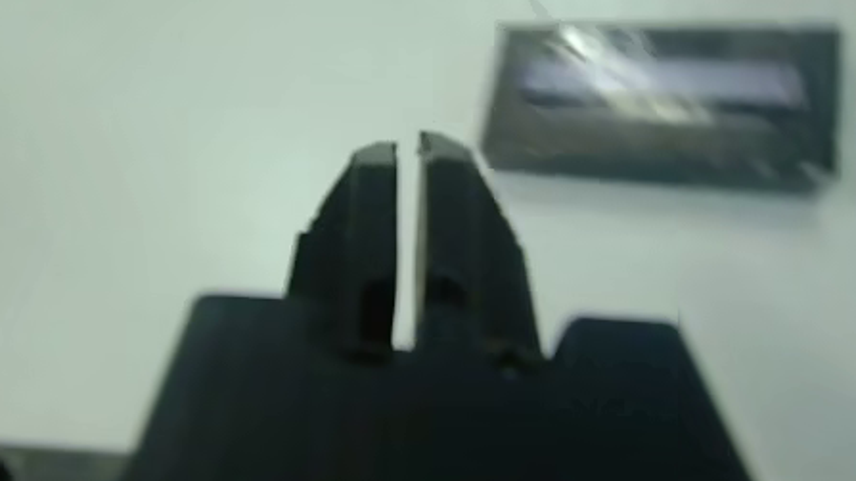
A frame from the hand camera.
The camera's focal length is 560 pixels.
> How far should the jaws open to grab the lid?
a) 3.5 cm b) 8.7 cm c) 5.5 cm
c
